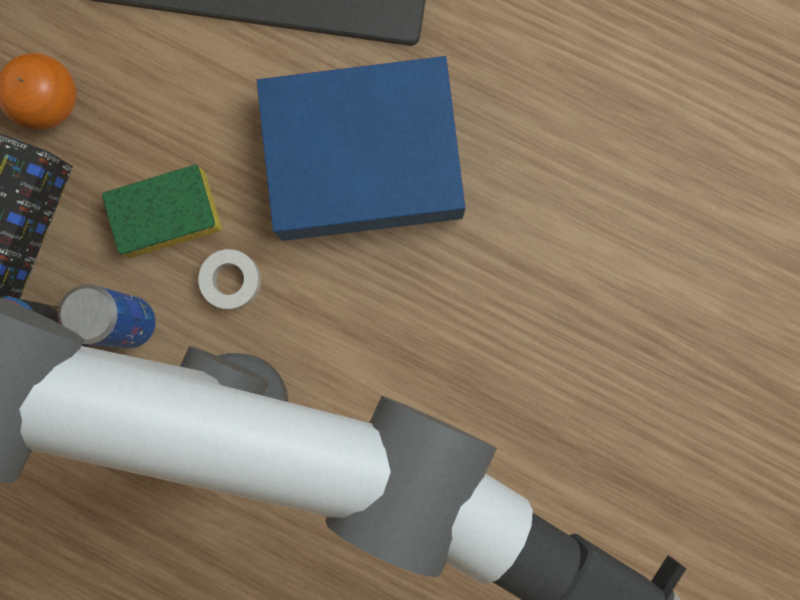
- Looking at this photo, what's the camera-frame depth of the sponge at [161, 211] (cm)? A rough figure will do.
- about 97 cm
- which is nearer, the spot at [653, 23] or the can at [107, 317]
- the can at [107, 317]
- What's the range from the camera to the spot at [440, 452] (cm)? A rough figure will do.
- about 56 cm
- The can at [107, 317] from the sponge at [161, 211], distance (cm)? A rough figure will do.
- about 15 cm
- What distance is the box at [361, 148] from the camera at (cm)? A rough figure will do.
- about 94 cm
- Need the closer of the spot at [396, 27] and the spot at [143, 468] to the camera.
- the spot at [143, 468]
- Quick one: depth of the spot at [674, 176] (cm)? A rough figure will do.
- about 100 cm
